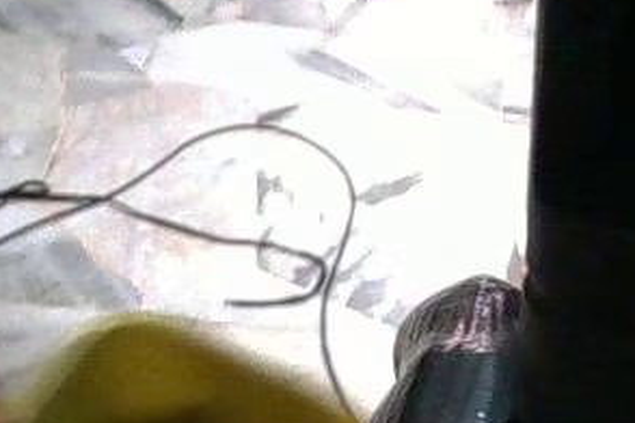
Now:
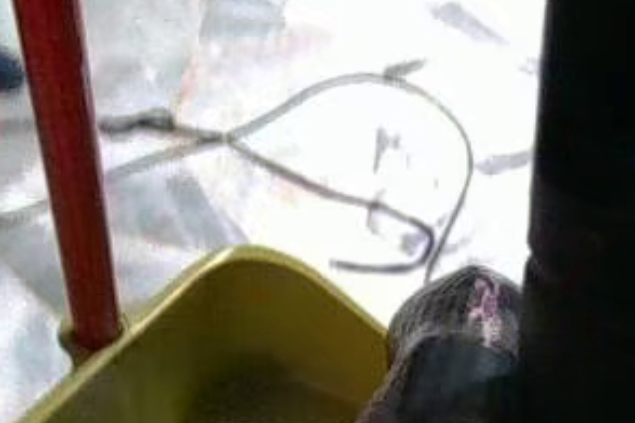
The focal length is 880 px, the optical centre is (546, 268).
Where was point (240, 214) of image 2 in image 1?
[129, 269]
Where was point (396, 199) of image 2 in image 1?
[284, 236]
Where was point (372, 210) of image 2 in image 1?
[261, 249]
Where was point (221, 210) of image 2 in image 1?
[108, 267]
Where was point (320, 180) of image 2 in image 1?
[205, 227]
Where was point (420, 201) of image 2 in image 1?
[307, 236]
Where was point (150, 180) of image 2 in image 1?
[29, 247]
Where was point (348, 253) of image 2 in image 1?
[243, 292]
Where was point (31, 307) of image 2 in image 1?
out of view
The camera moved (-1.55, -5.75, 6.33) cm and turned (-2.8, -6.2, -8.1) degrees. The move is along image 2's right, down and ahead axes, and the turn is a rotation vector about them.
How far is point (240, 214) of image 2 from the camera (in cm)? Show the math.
In image 1: (129, 269)
Lens distortion: small
Corrected for the turn = (129, 269) rotated by (2.8, 6.2, 8.1) degrees = (246, 177)
Disparity in y = 177 − 214 = -37 px
Pixels from centre = 177 − 268 = -91 px
Depth = (focal length × move down − pixels from centre × move ahead) / disparity = (880 × (-5.75) − (-91) × 6.33) / (-37) = (-5060 − (-576.03)) / (-37) = -4483.97 / (-37) = 121.2 cm
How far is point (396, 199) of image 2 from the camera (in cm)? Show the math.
In image 1: (284, 236)
Lens distortion: small
Corrected for the turn = (284, 236) rotated by (2.8, 6.2, 8.1) degrees = (394, 165)
Disparity in y = 165 − 199 = -34 px
Pixels from centre = 165 − 268 = -103 px
Depth = (focal length × move down − pixels from centre × move ahead) / disparity = (880 × (-5.75) − (-103) × 6.33) / (-34) = (-5060 − (-651.99)) / (-34) = -4408.01 / (-34) = 129.6 cm
